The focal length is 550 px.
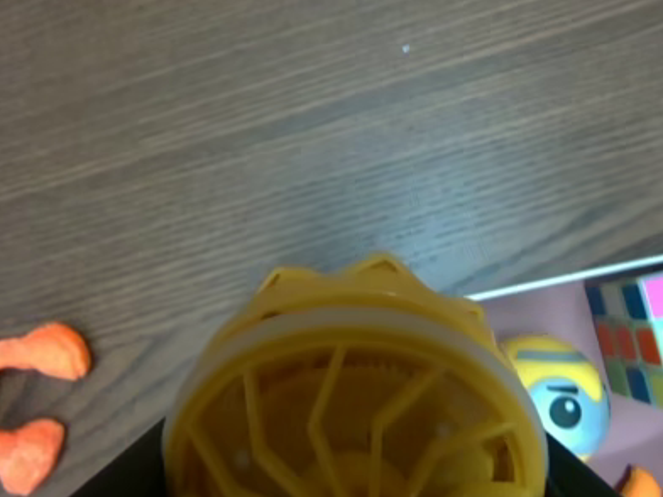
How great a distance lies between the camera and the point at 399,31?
291 mm

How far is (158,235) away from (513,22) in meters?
0.219

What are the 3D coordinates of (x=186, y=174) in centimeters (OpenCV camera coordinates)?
(-7.4, -3.8, 28.8)

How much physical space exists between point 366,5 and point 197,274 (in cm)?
16.9

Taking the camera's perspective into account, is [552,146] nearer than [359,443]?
No

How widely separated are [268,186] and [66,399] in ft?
0.475

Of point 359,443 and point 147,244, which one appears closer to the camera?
point 359,443

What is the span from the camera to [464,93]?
11.23 inches

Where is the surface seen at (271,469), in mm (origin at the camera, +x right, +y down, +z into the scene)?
(-7, 27, 68)

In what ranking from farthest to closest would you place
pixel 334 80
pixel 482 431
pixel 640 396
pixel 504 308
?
pixel 334 80, pixel 504 308, pixel 640 396, pixel 482 431

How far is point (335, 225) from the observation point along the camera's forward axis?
280 mm

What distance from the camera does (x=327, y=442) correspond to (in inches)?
2.73

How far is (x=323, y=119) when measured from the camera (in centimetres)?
28.8

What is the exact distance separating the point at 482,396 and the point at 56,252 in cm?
26.9

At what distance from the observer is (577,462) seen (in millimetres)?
74

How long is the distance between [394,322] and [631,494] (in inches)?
9.28

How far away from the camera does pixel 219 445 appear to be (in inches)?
2.80

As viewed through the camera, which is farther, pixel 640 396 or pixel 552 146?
pixel 552 146

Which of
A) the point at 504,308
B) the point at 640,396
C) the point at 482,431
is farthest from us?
the point at 504,308

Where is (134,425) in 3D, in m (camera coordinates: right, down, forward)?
(-0.096, 0.086, 0.273)

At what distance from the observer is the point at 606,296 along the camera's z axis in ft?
0.801

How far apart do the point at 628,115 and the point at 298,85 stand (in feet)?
0.572

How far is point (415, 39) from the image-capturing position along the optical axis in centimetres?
29.0
